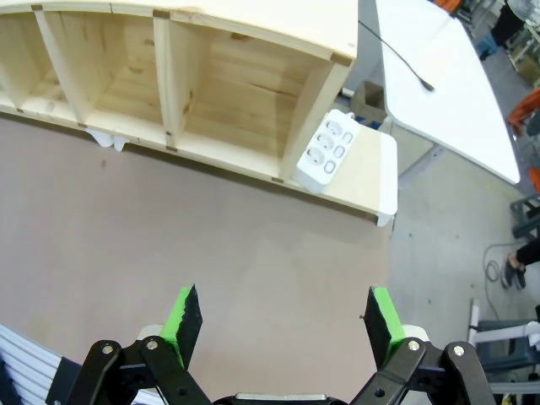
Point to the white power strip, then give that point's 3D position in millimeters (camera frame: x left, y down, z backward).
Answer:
[329, 150], at (-104, -104, -527)

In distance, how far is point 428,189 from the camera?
1.875 metres

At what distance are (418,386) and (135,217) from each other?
0.510 m

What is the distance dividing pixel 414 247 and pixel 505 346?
3.488 feet

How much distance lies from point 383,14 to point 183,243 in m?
1.195

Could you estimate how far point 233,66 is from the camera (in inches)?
20.91

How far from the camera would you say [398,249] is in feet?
5.383

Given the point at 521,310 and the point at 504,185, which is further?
the point at 504,185

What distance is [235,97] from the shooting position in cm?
55.9

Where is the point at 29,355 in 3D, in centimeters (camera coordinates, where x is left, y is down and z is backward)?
(53.2, 32.3, -46.7)

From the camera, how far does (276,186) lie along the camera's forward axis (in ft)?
1.917

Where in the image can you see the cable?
(428, 86)

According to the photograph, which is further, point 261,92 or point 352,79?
point 352,79

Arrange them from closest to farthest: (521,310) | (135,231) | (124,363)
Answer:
(124,363), (135,231), (521,310)

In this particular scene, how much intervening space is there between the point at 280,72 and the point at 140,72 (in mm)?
281

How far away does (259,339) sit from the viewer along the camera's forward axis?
471 mm

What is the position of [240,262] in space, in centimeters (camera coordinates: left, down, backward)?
(5.0, 9.0, -51.5)

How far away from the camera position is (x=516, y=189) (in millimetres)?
2207

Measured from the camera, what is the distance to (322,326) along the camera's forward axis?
1.644 ft
